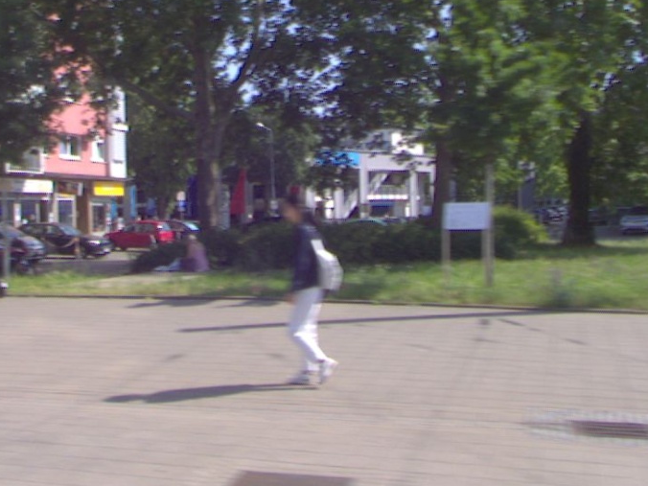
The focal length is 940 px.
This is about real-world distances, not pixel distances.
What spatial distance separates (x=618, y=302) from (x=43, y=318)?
7.75 metres

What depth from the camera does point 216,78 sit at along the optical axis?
28.9m

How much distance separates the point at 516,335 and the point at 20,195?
3520 centimetres

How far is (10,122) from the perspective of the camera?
1765 centimetres

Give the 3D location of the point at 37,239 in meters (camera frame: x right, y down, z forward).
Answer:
(-10.40, -0.14, 33.09)

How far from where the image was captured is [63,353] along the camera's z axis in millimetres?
9918

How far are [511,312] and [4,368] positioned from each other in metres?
6.99

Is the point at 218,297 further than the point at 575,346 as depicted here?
Yes

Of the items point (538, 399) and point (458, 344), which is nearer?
point (538, 399)

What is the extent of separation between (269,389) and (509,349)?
317 centimetres

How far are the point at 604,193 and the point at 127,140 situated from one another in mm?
33874

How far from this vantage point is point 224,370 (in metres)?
8.96

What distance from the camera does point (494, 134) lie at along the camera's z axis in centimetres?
1548

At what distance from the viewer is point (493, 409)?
296 inches

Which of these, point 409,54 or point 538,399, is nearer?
point 538,399

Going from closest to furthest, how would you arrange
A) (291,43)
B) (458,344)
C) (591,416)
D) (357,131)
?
(591,416), (458,344), (291,43), (357,131)

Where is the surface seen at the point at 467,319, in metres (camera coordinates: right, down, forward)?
(1.77, 0.94, 12.35)

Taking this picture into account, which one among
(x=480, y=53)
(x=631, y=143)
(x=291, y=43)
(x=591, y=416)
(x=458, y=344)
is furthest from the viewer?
(x=631, y=143)

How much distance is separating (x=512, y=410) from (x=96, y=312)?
7290 mm

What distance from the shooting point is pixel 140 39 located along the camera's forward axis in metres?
22.5

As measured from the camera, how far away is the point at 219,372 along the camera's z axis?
29.1ft

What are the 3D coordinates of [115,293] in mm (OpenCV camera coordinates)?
(-3415, 793, 15047)

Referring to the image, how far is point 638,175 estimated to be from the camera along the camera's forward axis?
35.8m
